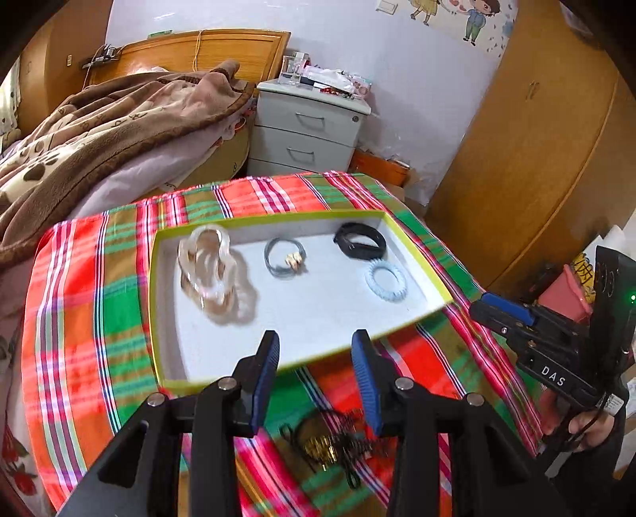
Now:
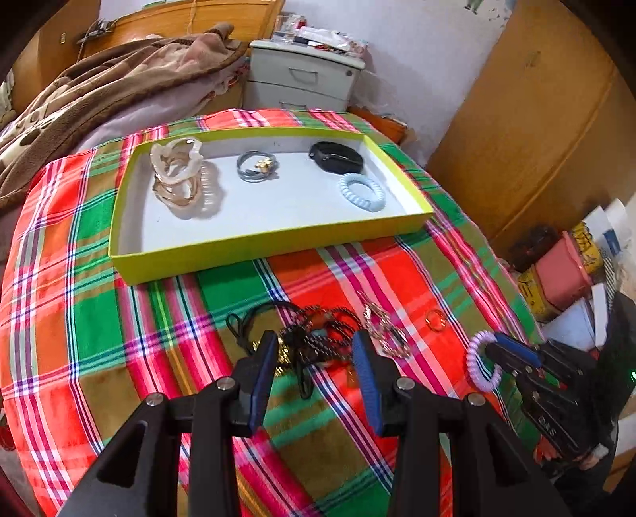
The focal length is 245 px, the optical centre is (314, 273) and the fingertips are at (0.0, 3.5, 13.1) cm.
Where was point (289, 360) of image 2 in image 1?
[336, 459]
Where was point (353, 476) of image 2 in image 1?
out of view
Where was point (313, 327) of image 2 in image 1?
[355, 431]
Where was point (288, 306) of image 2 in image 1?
[332, 413]
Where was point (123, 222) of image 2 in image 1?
[159, 330]
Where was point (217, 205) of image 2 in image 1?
[252, 308]
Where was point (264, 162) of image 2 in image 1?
[295, 258]
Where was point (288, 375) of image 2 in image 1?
[335, 468]
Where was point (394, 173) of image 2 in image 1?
[414, 254]
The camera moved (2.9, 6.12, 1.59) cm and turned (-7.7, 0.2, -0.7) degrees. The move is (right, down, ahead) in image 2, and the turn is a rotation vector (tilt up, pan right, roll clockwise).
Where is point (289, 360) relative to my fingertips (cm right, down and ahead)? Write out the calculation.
In image 1: (336, 459)
Lens distortion: too large to triangulate
Depth ~ 13.8 cm
Right of the camera ~ -1.5 cm
Down from the camera ~ 5.1 cm
Offset = (right, down, depth) - fingertips = (-1.5, 5.1, 13.8) - (0.0, 3.5, 13.1) = (-1.5, 1.6, 0.7) cm
Between the fingers? maybe
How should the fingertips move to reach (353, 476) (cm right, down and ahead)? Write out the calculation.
In image 1: out of view, so can't triangulate
Depth ~ 11.2 cm
Right of the camera ~ 2.4 cm
Down from the camera ~ 12.6 cm
Offset = (right, down, depth) - fingertips = (2.4, 12.6, 11.2) - (0.0, 3.5, 13.1) = (2.4, 9.1, -1.9) cm
Between the fingers? no
